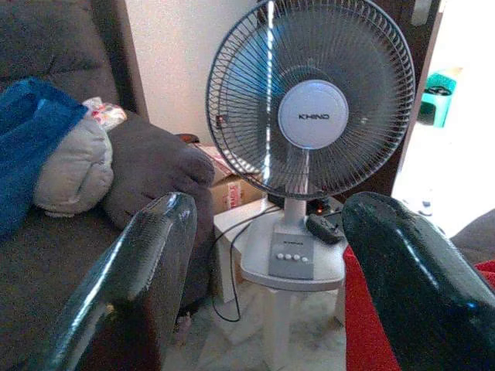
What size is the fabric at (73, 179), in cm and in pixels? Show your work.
Real size ≈ 23.5 cm
Opposite edges: (47, 214), (107, 136)
Size in pixels = √((107 - 47)² + (214 - 136)²) = 98 px
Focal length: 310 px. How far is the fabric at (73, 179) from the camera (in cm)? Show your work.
Distance from the camera = focal length · real size / size in pixels = 310 · 23.5 / 98 = 74.3 cm
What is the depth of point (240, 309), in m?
1.030
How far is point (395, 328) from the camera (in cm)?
7.3
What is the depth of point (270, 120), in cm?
52.0
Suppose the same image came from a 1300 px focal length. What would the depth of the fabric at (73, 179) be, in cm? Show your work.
Distance from the camera = focal length · real size / size in pixels = 1300 · 23.5 / 98 = 311.7 cm
